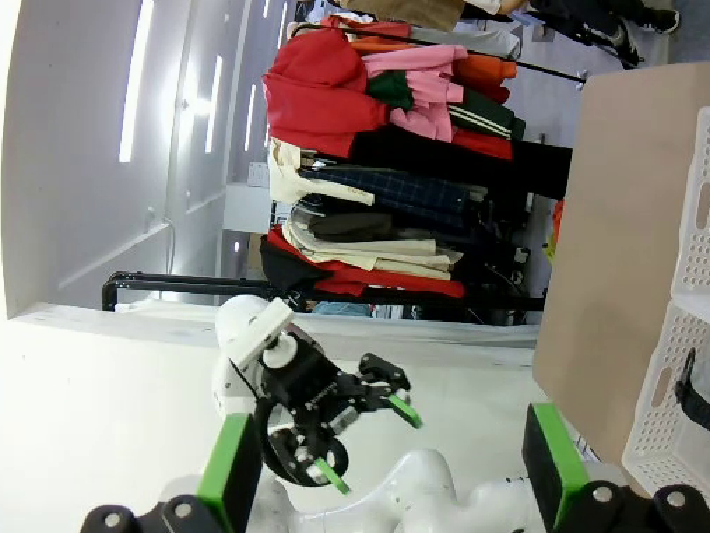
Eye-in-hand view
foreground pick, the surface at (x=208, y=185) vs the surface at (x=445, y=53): the surface at (x=445, y=53)
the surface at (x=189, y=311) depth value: 2.20 m
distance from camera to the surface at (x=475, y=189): 1.88 m
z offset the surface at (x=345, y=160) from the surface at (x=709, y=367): 1.33 m
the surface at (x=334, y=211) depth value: 1.84 m
